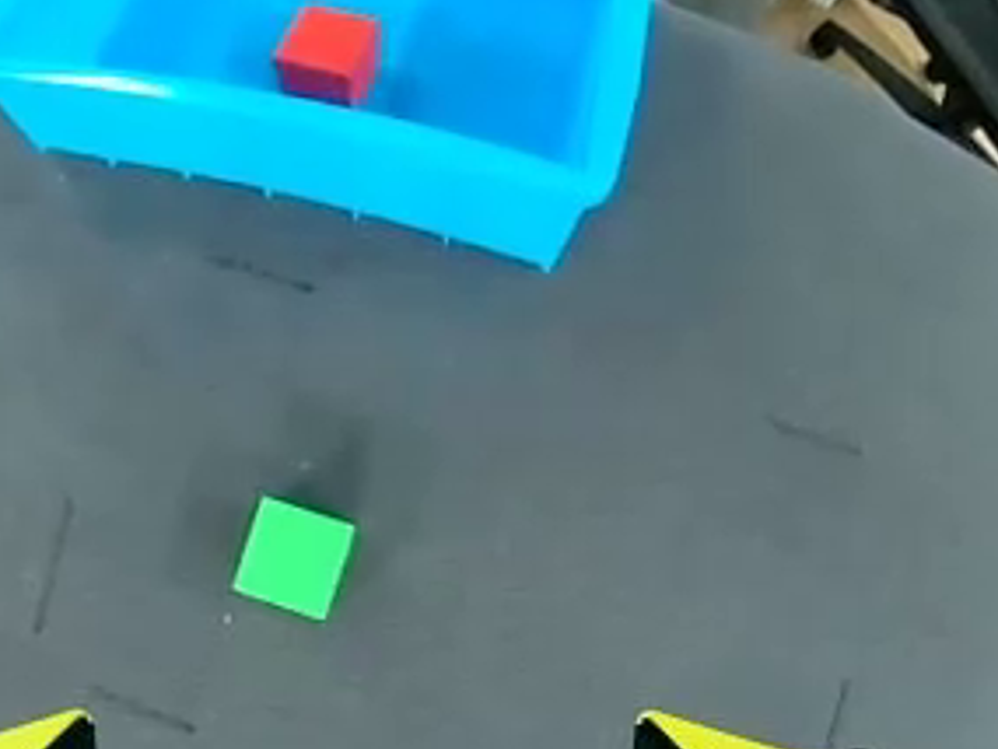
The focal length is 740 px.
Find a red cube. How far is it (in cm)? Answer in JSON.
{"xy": [330, 50], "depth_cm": 23.4}
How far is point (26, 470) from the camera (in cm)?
24.8
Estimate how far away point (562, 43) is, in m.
0.27
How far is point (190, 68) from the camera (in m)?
0.27
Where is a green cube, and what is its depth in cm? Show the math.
Pixel: (295, 558)
Endpoints: (278, 606), (310, 509)
Span in the image = √((310 − 278)² + (606 − 509)²) = 102 px
True span ≈ 3.0 cm
Depth = focal length × true span ÷ span in the image = 740 × 3.0 ÷ 102 = 21.8 cm
